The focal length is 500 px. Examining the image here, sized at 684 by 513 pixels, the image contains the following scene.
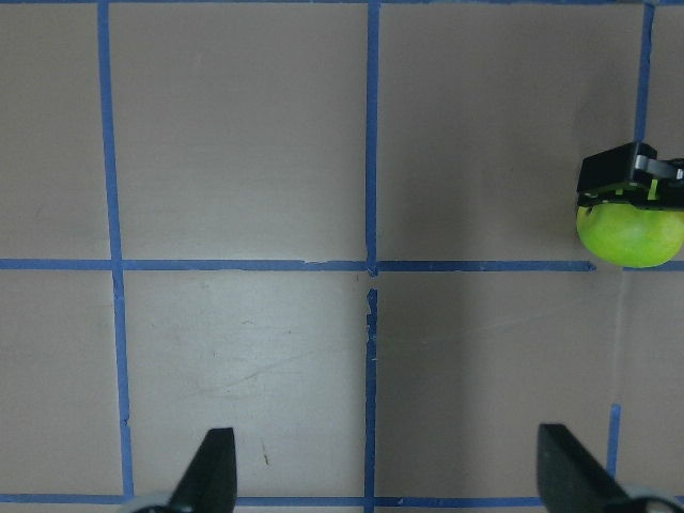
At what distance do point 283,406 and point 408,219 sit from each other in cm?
21.8

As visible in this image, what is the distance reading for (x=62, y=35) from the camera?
0.44m

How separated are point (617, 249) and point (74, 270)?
48.3 cm

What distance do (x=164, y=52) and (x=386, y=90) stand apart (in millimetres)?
201

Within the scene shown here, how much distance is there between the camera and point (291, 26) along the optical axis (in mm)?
438

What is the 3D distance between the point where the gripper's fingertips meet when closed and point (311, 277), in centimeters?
31.3

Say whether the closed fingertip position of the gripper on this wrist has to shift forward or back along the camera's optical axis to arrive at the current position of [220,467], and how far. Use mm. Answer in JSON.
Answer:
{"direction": "back", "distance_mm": 30}

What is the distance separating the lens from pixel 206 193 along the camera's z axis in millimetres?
458

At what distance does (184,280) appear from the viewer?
46.9 centimetres

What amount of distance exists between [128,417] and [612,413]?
47.5 cm

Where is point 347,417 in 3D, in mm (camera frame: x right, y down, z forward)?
(3, 156, 486)

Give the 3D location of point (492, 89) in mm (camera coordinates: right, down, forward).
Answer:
(132, -152, 445)

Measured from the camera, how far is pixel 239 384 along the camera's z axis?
0.48 metres

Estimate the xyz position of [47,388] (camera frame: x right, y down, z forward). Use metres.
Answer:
(-0.291, 0.127, 0.483)

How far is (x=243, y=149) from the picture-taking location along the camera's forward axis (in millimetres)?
453

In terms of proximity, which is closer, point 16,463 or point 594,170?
point 594,170

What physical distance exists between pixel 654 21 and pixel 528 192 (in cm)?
18.4

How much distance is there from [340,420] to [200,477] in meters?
0.39

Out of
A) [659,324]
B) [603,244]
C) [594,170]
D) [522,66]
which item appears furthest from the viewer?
[659,324]

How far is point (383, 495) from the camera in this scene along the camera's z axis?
0.50m

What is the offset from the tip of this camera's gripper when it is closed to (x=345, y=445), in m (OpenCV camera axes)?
(-0.012, 0.127, 0.330)

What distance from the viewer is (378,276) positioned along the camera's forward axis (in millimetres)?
468

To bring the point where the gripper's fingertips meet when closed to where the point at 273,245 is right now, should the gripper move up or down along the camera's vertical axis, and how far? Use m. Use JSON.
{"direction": "up", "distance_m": 0.070}

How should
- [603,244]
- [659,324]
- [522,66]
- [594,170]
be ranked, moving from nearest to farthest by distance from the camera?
[594,170] < [603,244] < [522,66] < [659,324]

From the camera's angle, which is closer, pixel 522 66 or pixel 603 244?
pixel 603 244

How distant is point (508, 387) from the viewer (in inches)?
18.95
